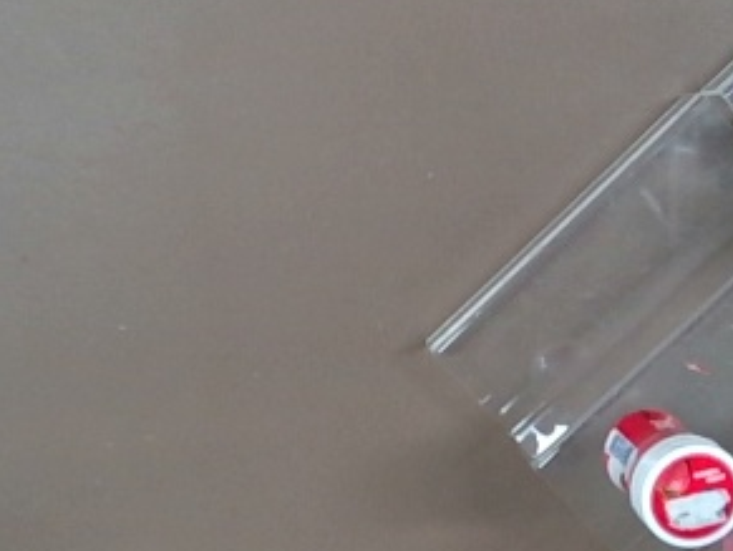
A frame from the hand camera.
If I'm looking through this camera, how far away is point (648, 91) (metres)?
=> Roughly 0.605 m.
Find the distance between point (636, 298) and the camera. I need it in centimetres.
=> Around 61.1 cm.
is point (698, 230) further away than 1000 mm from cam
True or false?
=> false
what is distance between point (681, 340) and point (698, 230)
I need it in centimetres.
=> roughly 6.9 cm
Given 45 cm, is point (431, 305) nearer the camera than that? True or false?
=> false
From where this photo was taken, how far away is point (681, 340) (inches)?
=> Somewhere near 24.0 in.
